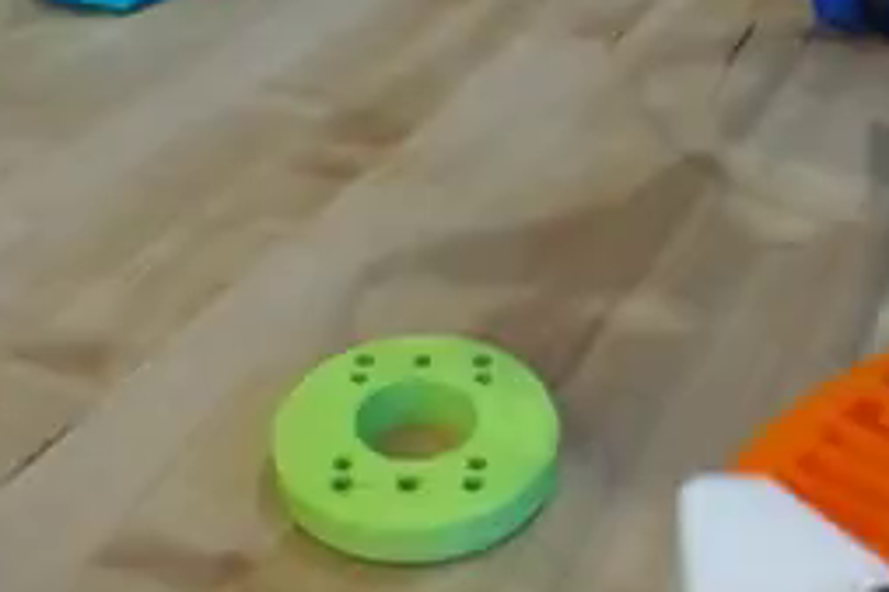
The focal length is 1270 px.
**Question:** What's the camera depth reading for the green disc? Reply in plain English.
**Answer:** The green disc has a depth from the camera of 41.3 cm.

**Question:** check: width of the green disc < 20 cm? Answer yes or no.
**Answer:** yes

